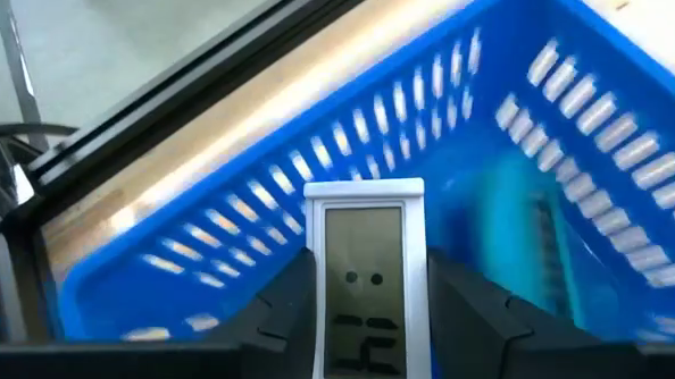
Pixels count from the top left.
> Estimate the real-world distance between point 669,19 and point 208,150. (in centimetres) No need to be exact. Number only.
21
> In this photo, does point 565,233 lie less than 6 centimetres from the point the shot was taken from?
nope
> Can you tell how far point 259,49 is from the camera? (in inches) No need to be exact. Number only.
8
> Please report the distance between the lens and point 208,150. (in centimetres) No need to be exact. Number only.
19
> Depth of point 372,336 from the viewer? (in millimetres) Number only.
88
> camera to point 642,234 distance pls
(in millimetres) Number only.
123
